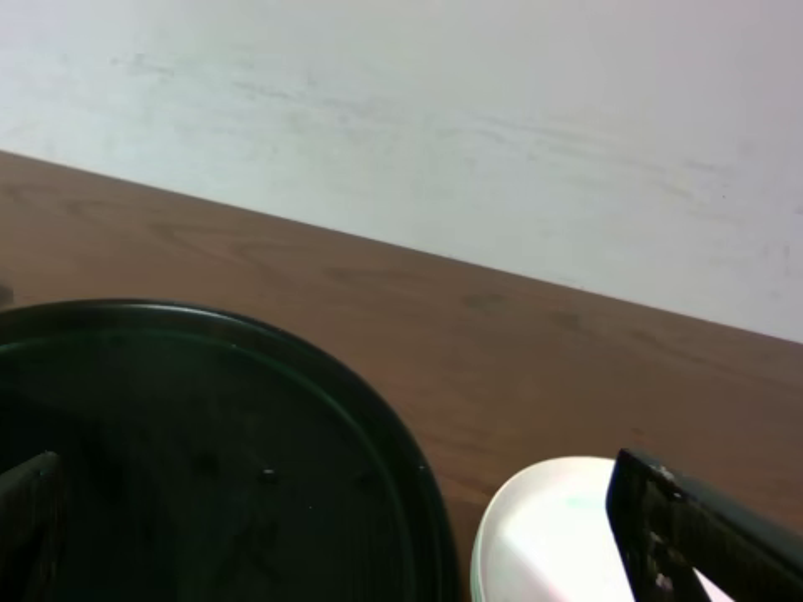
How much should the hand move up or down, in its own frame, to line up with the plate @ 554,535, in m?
0.175 metres down

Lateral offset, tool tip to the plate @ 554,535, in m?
0.125 metres to the right

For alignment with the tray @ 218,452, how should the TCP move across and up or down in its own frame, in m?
0.069 metres to the left and 0.150 metres down

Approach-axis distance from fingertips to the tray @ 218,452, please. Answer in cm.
18.8 centimetres

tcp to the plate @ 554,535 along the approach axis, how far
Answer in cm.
14.9 centimetres

